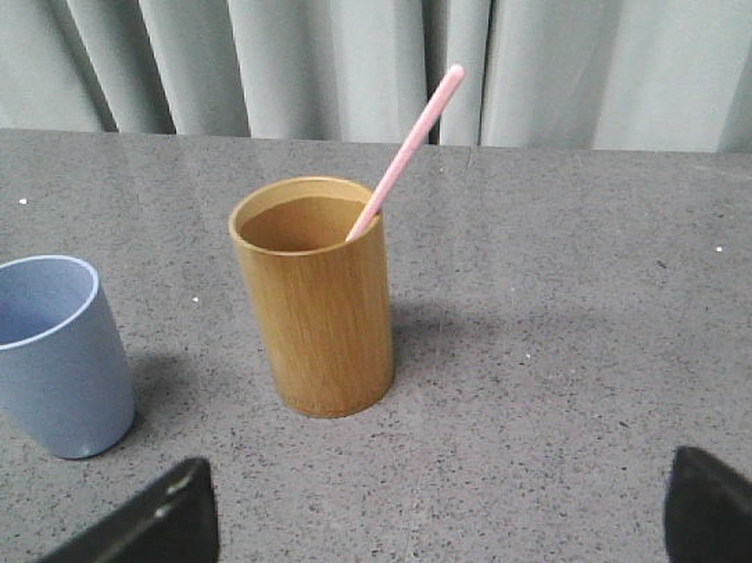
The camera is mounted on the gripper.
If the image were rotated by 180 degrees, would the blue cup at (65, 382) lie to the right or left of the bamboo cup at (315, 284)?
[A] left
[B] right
B
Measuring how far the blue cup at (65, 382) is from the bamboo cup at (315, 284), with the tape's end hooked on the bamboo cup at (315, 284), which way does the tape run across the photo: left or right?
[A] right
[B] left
B
